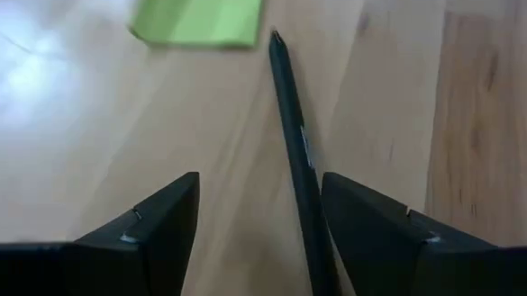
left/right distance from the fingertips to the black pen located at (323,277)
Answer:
Right by 0.021 meters.
